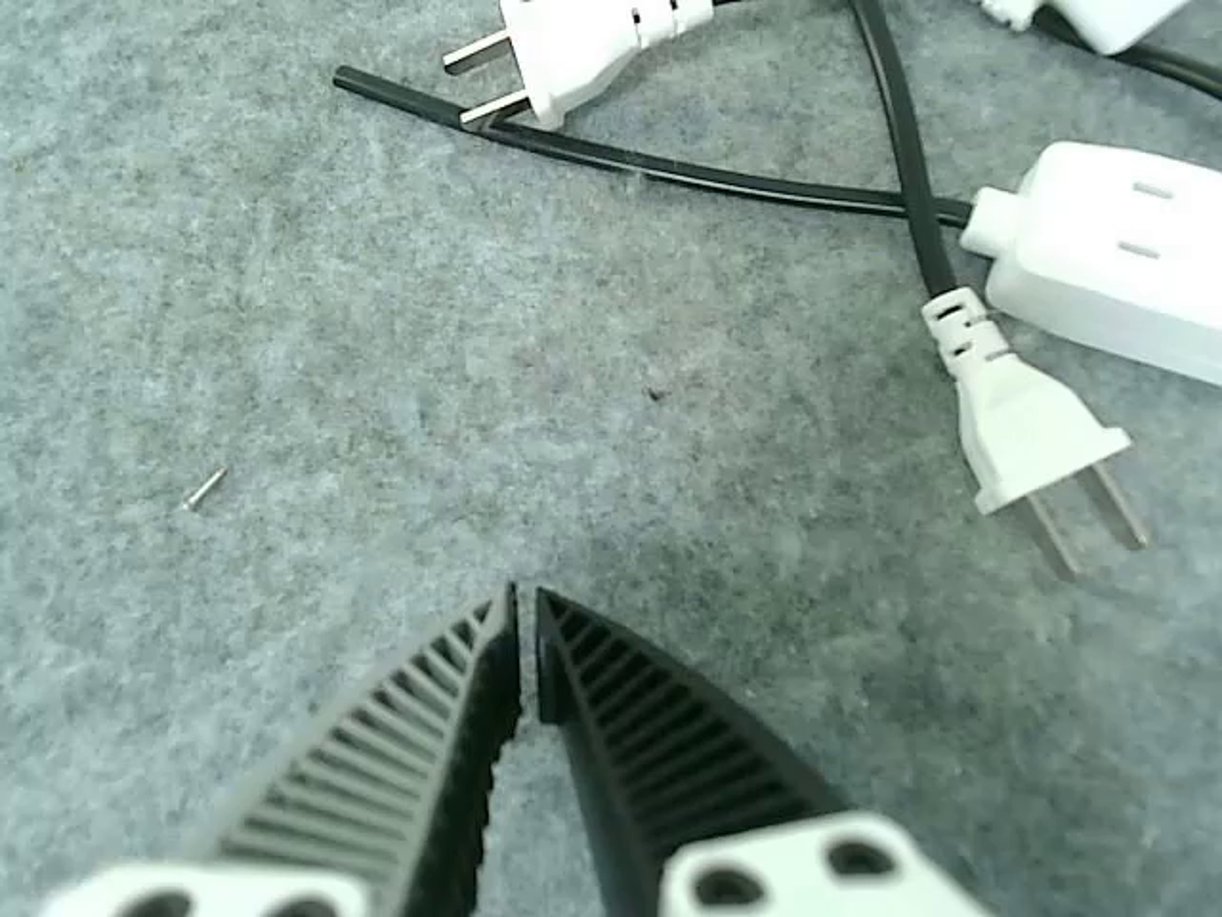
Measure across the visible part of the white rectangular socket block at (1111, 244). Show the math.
Real size ≈ 3.2 cm
Edge pixels: (1082, 342), (1138, 153)
Apparent size = √((1138 - 1082)² + (342 - 153)²) = 197 px
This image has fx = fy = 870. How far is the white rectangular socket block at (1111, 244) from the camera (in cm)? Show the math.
Distance = focal length × real size / apparent size = 870 × 3.2 / 197 = 14.1 cm
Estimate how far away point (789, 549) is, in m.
0.151
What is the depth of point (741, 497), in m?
0.154
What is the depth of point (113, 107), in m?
0.179
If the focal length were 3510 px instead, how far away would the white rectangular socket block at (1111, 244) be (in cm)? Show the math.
Distance = focal length × real size / apparent size = 3510 × 3.2 / 197 = 57.0 cm
